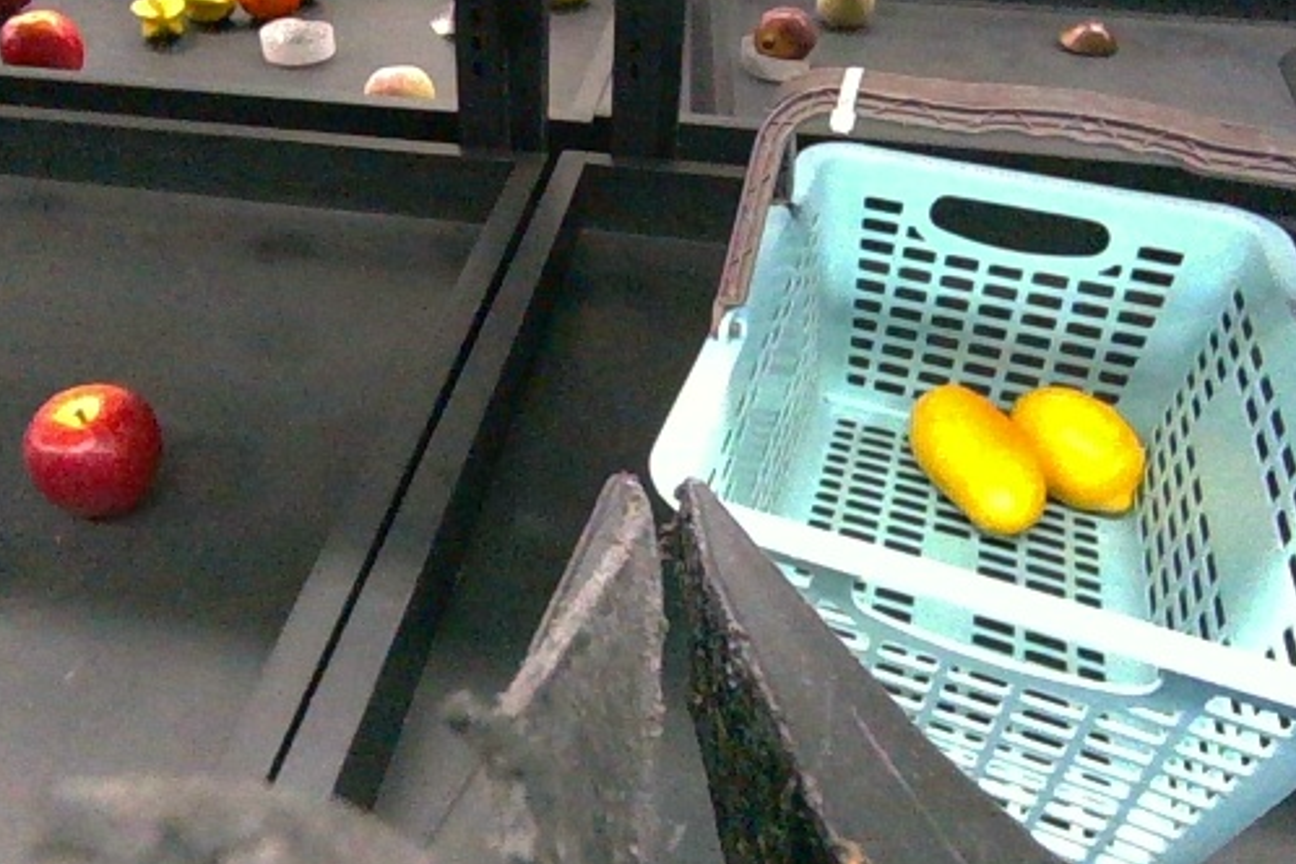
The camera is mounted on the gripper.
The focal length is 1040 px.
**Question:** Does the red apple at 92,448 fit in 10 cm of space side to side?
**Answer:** yes

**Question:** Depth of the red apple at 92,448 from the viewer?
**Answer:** Roughly 624 mm.

